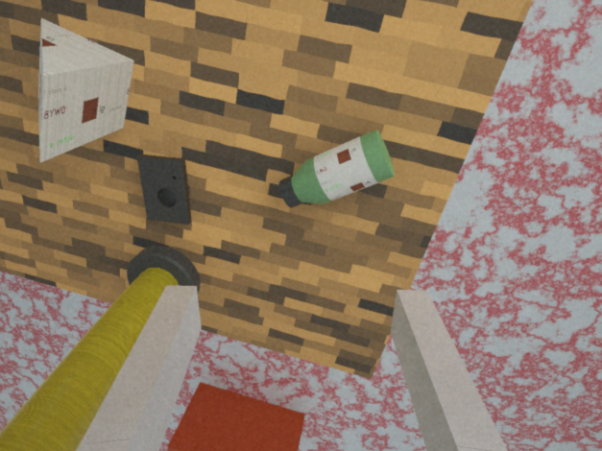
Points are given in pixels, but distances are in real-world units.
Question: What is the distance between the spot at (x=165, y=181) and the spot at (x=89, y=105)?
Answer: Roughly 107 millimetres

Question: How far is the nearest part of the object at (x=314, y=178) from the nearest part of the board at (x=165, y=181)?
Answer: Roughly 109 millimetres

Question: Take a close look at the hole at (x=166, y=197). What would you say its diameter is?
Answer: Roughly 23 millimetres

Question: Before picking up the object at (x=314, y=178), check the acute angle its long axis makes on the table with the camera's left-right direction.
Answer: Roughly 27 deg

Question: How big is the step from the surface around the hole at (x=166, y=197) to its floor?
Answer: Roughly 8 millimetres

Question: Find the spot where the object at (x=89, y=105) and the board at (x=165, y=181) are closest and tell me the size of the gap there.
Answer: Roughly 32 millimetres

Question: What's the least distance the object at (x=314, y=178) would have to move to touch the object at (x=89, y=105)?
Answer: Roughly 176 millimetres

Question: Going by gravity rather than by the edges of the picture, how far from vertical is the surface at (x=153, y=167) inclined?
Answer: Roughly 90 deg

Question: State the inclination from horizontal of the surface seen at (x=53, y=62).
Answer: Roughly 90 deg

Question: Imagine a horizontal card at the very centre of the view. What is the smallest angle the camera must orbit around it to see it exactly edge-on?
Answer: Roughly 61 deg

